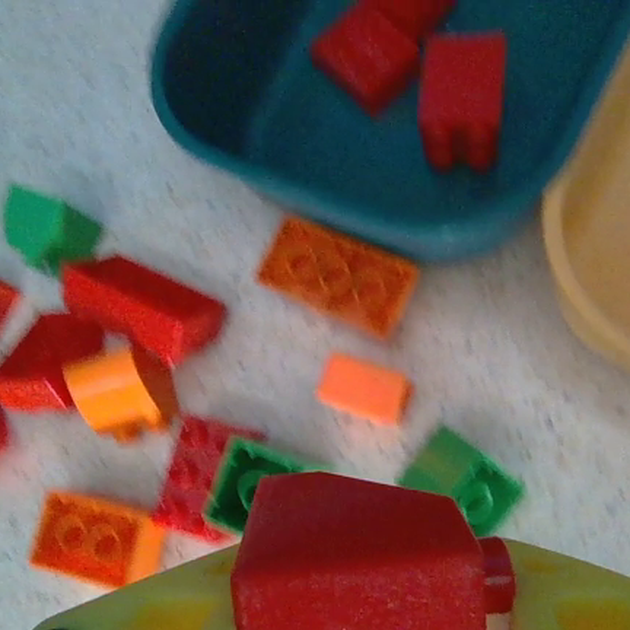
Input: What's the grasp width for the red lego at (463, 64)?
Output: about 1.3 inches
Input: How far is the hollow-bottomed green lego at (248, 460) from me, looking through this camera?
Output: about 8.5 inches
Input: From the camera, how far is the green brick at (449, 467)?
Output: about 8.3 inches
